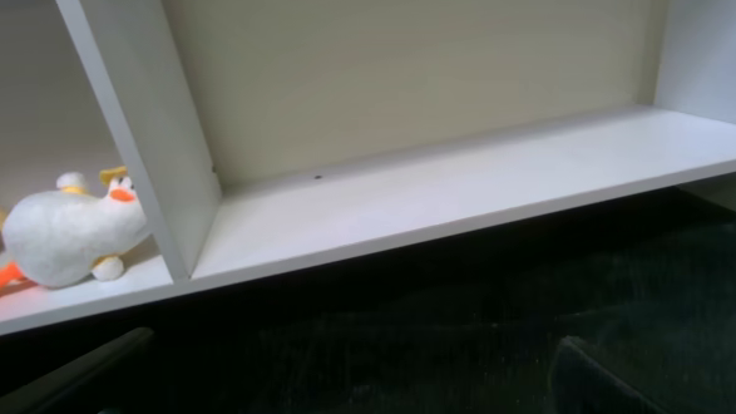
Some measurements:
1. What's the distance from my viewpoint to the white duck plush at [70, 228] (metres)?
0.302 metres
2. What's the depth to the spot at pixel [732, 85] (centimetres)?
41.3 centimetres
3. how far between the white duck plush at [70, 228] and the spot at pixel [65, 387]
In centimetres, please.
29.3 centimetres
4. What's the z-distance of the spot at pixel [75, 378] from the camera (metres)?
0.071 metres
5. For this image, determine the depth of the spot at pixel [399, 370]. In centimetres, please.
30.7 centimetres
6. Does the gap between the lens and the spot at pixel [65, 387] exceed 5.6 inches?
no
